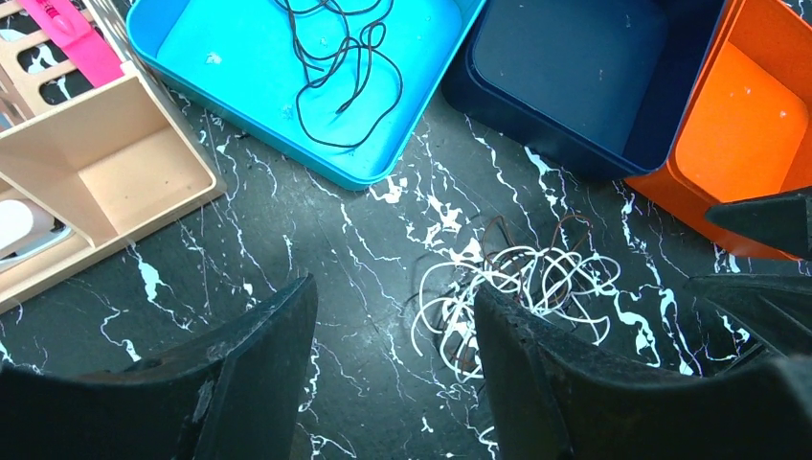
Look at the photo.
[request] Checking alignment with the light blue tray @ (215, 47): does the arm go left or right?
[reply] Left.
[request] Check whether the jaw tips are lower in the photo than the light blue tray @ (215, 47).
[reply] Yes.
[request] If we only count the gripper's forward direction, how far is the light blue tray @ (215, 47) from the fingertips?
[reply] Approx. 0.218 m.
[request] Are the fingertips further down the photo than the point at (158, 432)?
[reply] No.
